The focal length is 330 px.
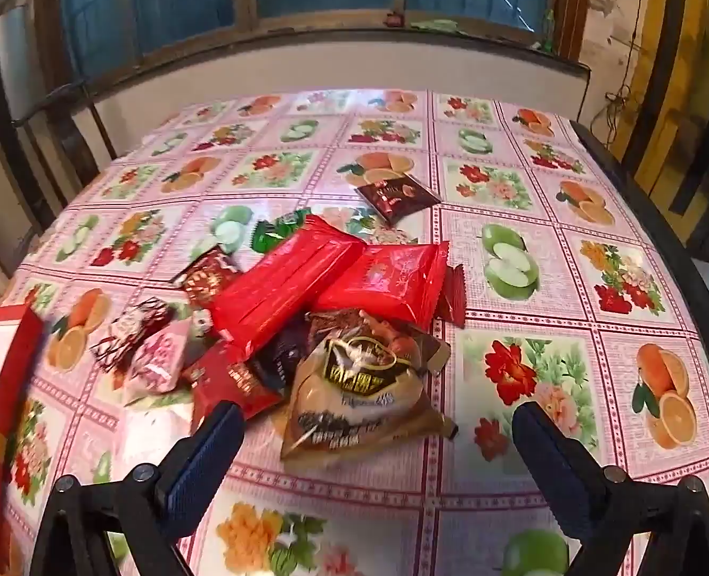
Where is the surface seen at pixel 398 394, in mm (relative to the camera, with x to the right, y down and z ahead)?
(19, 48, 140)

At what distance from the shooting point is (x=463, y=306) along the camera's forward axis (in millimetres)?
212

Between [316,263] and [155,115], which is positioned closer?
[316,263]

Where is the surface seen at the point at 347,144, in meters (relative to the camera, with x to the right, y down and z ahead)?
(-0.012, -0.183, 0.389)

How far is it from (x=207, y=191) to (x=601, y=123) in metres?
1.504

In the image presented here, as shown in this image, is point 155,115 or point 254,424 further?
point 155,115

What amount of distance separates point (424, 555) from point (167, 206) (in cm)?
39.1

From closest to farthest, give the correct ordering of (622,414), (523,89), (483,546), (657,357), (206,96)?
(483,546)
(622,414)
(657,357)
(523,89)
(206,96)

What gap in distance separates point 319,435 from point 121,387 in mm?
156

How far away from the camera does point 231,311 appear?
0.618 ft

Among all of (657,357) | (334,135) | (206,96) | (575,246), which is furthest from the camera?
(206,96)

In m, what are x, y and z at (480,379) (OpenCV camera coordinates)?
(0.074, 0.054, 0.178)

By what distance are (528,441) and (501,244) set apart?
0.208 metres

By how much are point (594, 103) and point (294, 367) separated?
152.3 centimetres

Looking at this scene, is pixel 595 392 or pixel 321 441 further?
pixel 595 392

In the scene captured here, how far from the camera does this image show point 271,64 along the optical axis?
105.5 cm

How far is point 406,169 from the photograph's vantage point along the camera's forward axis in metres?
0.340

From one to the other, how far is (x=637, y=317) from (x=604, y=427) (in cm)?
11.6

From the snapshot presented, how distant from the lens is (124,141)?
4.259ft

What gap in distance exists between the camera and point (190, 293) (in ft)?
0.687

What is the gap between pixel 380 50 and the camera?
0.988 meters

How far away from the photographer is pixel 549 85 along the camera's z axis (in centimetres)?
94.8

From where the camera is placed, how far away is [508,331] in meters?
0.198
